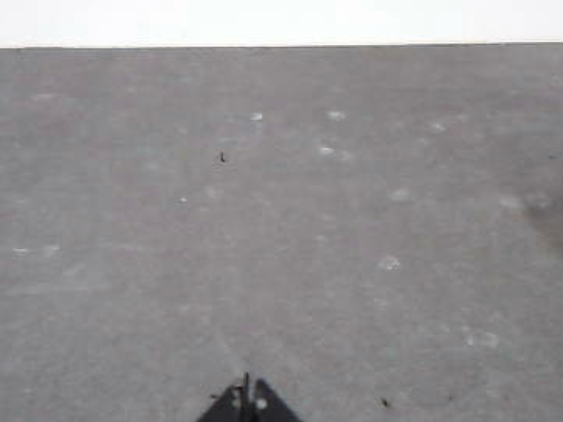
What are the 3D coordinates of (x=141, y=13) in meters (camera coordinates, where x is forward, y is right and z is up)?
(0.720, -0.141, 0.198)

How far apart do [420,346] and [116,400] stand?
141 millimetres

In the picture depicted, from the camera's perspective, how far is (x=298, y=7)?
2.388 ft

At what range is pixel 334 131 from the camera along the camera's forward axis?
0.555 metres

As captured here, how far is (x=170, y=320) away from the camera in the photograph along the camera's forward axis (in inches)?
13.45

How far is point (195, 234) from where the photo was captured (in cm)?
41.4

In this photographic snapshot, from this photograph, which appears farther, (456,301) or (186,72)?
(186,72)

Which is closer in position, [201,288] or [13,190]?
[201,288]

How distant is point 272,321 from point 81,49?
1.611 feet

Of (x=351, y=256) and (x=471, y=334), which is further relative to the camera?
(x=351, y=256)

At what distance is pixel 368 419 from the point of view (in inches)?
11.30

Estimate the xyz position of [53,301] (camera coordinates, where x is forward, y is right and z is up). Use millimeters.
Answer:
(352, -115, -46)

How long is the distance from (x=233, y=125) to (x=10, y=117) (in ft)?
0.592

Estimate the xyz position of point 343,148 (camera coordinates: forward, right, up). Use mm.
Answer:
(529, 46, 46)

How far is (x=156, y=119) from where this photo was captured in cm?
57.1

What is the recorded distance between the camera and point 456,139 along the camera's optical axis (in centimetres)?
54.7

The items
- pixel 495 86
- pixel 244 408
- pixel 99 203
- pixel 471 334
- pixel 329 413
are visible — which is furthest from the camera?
pixel 495 86

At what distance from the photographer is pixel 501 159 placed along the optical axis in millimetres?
517

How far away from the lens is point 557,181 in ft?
1.602

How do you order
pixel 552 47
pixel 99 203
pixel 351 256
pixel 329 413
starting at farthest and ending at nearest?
pixel 552 47
pixel 99 203
pixel 351 256
pixel 329 413

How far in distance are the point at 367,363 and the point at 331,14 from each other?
0.495 meters

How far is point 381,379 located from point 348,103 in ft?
1.128

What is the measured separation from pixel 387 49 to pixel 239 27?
153mm
